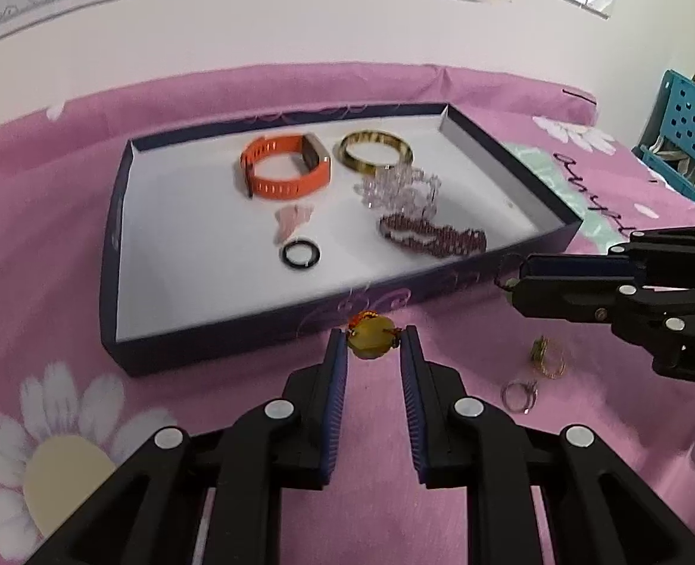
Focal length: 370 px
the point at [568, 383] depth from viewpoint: 6.8 in
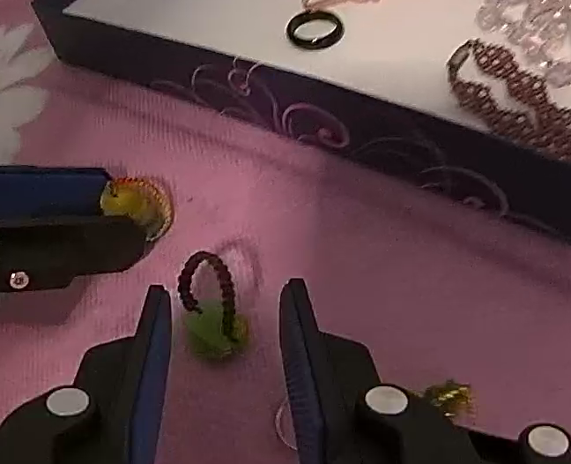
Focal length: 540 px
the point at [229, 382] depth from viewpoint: 5.2 in
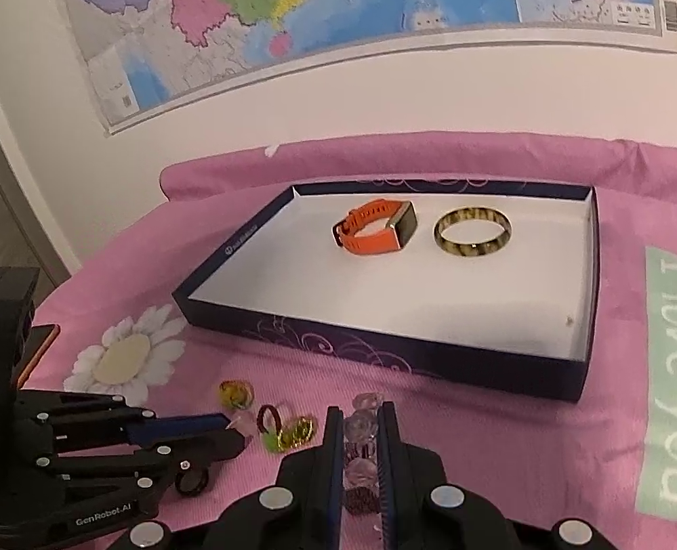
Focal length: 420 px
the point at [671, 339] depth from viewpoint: 7.3 in
